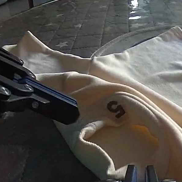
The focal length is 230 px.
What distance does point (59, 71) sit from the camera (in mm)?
342

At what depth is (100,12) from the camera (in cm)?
57.7

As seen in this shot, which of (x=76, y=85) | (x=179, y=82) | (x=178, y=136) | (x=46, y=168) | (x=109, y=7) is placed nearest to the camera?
(x=178, y=136)

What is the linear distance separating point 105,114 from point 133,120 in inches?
1.25

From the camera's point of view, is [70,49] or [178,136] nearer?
[178,136]

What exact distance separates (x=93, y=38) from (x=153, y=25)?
134 millimetres

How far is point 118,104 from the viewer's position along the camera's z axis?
20.4 cm

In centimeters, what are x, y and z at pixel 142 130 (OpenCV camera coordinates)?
(4.5, 3.5, 19.5)

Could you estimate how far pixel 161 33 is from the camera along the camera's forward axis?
0.428 m

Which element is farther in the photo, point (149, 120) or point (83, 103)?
point (83, 103)

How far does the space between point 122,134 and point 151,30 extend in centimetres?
31.1

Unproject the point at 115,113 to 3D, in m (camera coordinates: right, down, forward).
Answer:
(0.022, 0.021, 0.209)

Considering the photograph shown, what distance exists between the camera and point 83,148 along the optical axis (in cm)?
17.9

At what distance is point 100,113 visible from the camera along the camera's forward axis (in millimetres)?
217

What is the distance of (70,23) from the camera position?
1.735 feet

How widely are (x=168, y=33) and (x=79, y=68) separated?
0.193 metres

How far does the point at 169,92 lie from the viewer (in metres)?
0.273

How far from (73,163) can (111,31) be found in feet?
1.045

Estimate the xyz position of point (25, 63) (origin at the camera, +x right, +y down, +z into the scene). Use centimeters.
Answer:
(-11.4, -4.9, 38.0)

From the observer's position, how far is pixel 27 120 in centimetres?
27.0

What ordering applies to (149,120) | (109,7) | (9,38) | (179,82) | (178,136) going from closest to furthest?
1. (178,136)
2. (149,120)
3. (179,82)
4. (9,38)
5. (109,7)

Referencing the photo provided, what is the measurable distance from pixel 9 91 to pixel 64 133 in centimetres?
9.7
